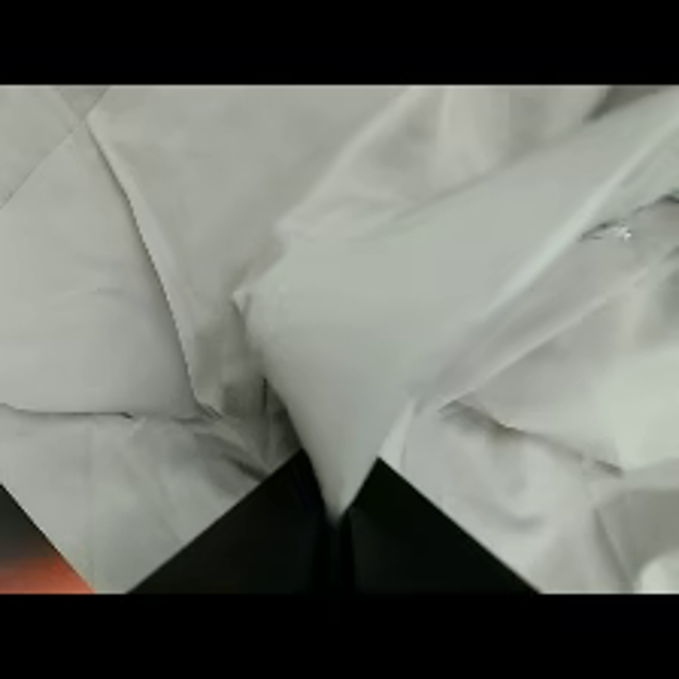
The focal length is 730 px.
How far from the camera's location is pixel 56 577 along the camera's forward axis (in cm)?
28.6

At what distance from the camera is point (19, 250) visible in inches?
9.72

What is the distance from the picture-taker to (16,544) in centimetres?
28.2

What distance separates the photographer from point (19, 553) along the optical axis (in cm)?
28.3

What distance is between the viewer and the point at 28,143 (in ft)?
0.787

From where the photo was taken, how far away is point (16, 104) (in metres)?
0.237
